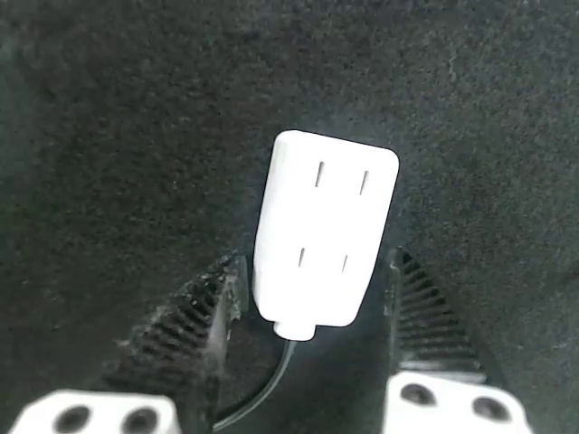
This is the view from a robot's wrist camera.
Between the surface at <337, 304> and the surface at <412, 255>, which is further from where the shot was taken? Tell me briefly.
Probably the surface at <412, 255>.
Between the surface at <316, 399> and the surface at <120, 86>, which is further from where the shot was taken? Tell me briefly.
Probably the surface at <316, 399>.
Any idea how far the surface at <215, 130> is from the white outlet socket block at <321, 226>, in mm? Tell me briefly.
Close to 41 millimeters.
depth of the white outlet socket block at <321, 226>
Use mm. Tell me briefly.
Looks like 103 millimeters.
Find the real distance, not the image one, between the surface at <404, 137> and the surface at <99, 224>. Use mm. Answer in a sentence.
I get 92 millimeters.
Please tell me the depth of the surface at <215, 130> as seen from the camera. Use mm. Answer in a sentence.
That's 116 millimeters.
